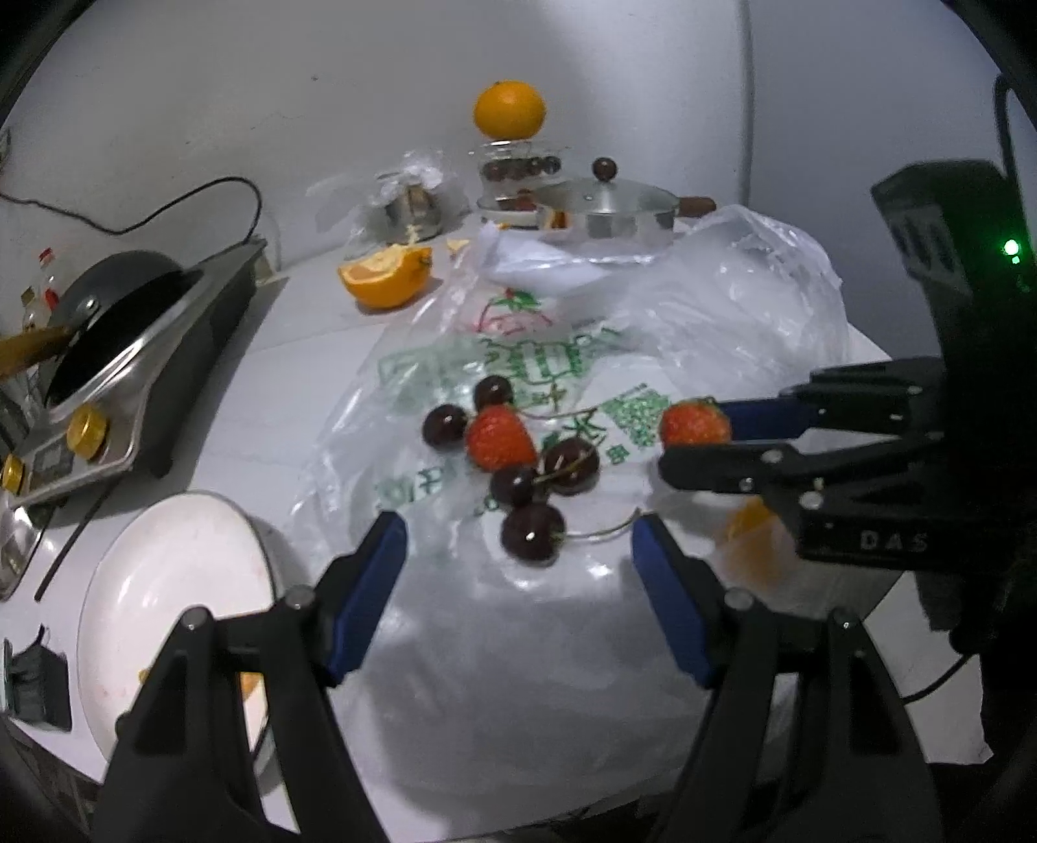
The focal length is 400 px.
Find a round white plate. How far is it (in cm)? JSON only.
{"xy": [188, 551], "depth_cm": 17.1}
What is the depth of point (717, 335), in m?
0.239
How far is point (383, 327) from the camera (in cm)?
34.5
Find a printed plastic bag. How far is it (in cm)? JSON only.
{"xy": [502, 674], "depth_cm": 13.6}
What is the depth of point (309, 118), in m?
0.406
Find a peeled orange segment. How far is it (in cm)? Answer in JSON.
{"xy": [387, 279], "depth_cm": 32.6}
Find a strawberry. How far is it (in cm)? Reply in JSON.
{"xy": [498, 440], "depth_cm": 19.9}
